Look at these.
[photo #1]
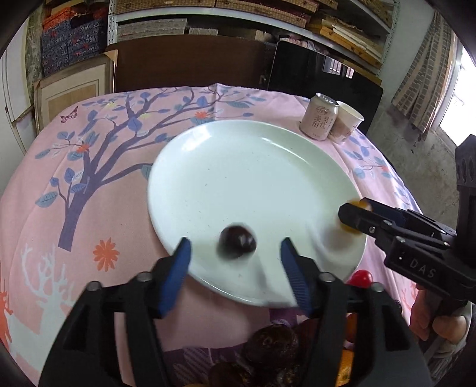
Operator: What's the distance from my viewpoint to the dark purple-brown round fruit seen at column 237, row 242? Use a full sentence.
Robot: In this image, the depth of the dark purple-brown round fruit seen at column 237, row 242 is roughly 14.1 cm.
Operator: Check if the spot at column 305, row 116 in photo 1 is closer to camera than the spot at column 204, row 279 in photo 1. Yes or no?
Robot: no
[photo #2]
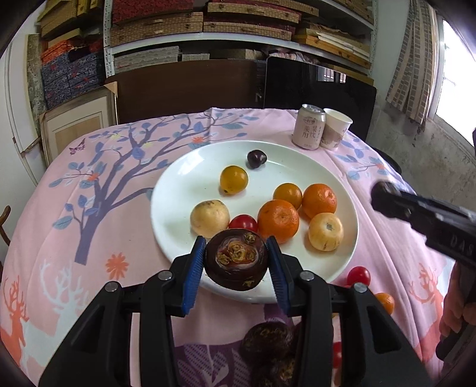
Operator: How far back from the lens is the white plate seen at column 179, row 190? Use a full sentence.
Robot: The z-distance from the camera to the white plate seen at column 179, row 190 is 23.3 cm.
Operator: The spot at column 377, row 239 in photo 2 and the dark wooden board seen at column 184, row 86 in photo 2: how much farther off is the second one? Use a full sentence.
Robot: Depth-wise, the dark wooden board seen at column 184, row 86 in photo 2 exceeds the spot at column 377, row 239 in photo 2 by 66.5 cm.
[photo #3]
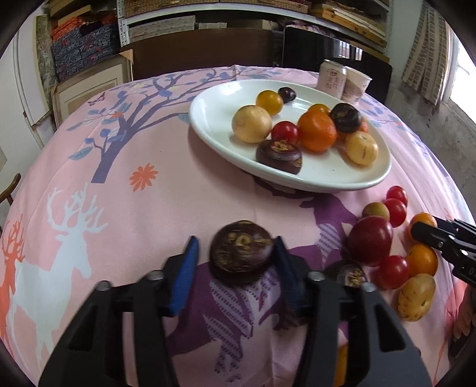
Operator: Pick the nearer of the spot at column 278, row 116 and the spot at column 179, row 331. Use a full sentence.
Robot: Of the spot at column 278, row 116 and the spot at column 179, row 331, the lower depth value goes to the spot at column 179, row 331.
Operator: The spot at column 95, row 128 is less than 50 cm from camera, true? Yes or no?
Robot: yes
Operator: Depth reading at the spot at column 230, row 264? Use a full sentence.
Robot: From the lens, the spot at column 230, row 264 is about 10.0 cm away.
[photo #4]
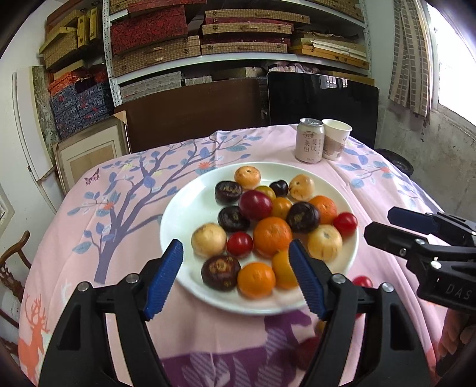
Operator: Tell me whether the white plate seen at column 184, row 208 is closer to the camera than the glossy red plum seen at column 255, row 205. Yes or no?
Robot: no
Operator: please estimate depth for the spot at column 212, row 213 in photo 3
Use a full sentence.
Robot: The spot at column 212, row 213 in photo 3 lies at roughly 14.2 cm from the camera.
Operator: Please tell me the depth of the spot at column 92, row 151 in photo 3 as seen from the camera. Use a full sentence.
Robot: The camera sees the spot at column 92, row 151 in photo 3 at a depth of 19.6 cm.
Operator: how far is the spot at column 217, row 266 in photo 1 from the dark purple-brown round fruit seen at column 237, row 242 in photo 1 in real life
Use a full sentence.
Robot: Measured in 3D, the distance from the dark purple-brown round fruit seen at column 237, row 242 in photo 1 to the spot at column 217, row 266 in photo 1 is 2.8 cm.
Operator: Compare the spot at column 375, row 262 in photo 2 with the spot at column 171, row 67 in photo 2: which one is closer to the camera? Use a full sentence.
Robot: Looking at the spot at column 375, row 262 in photo 2 and the spot at column 171, row 67 in photo 2, the camera sits closer to the spot at column 375, row 262 in photo 2.
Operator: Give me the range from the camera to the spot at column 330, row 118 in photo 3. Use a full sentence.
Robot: From where the picture was taken, the spot at column 330, row 118 in photo 3 is about 16.6 cm away.
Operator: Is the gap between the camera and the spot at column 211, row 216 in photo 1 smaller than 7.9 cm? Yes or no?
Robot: no
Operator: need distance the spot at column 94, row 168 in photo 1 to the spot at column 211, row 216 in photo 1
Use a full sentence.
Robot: The spot at column 211, row 216 in photo 1 lies at a distance from the spot at column 94, row 168 in photo 1 of about 18.5 cm.
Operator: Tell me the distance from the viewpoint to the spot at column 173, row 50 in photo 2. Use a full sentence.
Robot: In camera coordinates, the spot at column 173, row 50 in photo 2 has a depth of 75.8 cm.
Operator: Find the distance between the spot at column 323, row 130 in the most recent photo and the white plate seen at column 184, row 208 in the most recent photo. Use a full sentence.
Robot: The Euclidean distance from the spot at column 323, row 130 in the most recent photo to the white plate seen at column 184, row 208 in the most recent photo measures 32.0 cm.
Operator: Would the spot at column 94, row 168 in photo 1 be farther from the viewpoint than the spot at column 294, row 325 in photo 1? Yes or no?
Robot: yes
